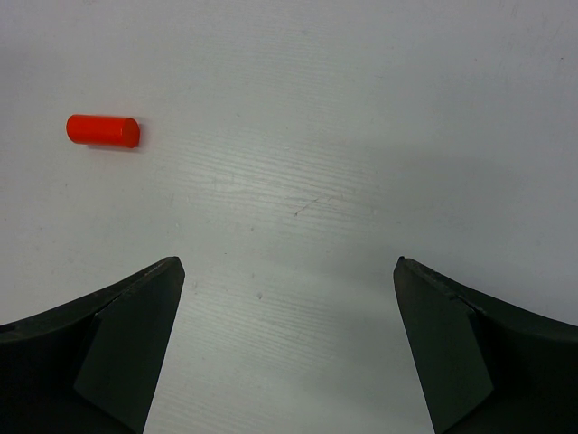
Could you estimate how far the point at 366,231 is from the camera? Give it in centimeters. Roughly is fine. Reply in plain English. The range from the camera to the point at 366,231 is 26cm.
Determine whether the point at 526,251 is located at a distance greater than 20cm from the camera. Yep.
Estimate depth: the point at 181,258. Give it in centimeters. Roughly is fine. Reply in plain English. Measured from the camera, the point at 181,258 is 28cm away.
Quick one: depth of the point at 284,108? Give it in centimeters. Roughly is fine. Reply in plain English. The point at 284,108 lies at roughly 27cm from the camera.
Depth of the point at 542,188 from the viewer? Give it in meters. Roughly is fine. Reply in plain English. From the lens, the point at 542,188 is about 0.24m away.
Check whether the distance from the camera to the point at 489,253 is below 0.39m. Yep.
